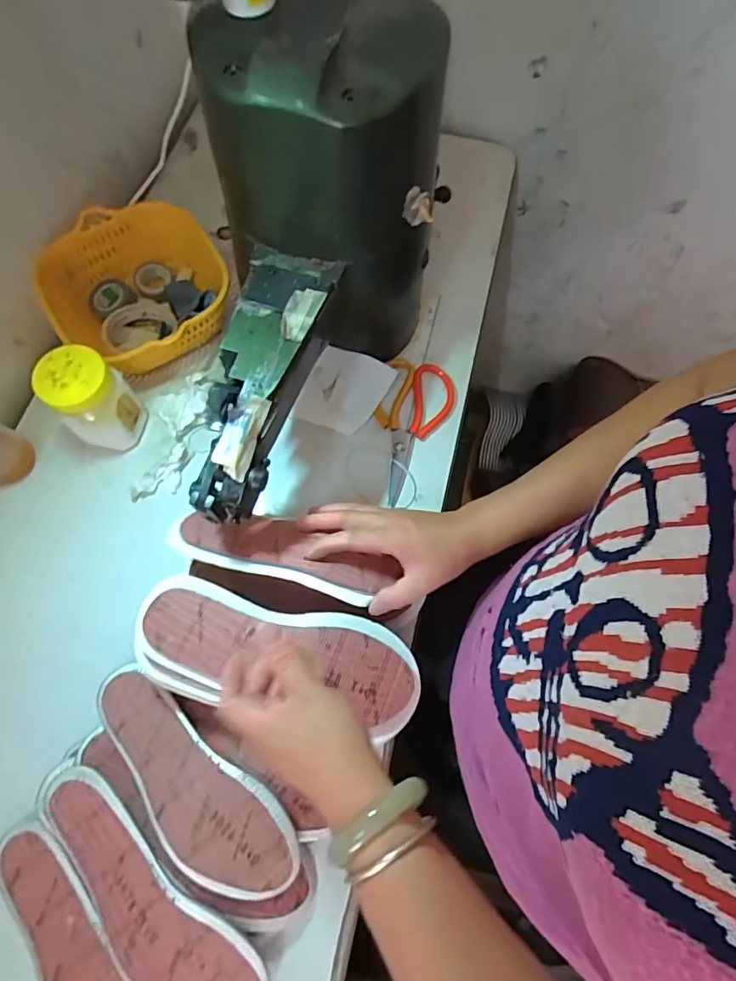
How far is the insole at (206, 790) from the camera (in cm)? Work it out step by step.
Endpoints: (97, 697), (292, 884)
Actual size: about 24.4 cm
Size in pixels = sqrt((292 - 97)^2 + (884 - 697)^2) = 270 px
Focal length: about 490 px
Distance from the camera = focal length * actual size / size in pixels = 490 * 24.4 / 270 = 44.3 cm
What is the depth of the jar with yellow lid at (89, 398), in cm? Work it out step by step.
Endpoints: (45, 353), (138, 443)
Actual size: about 14.4 cm
Size in pixels = sqrt((138 - 45)^2 + (443 - 353)^2) = 129 px
Distance from the camera = focal length * actual size / size in pixels = 490 * 14.4 / 129 = 54.7 cm
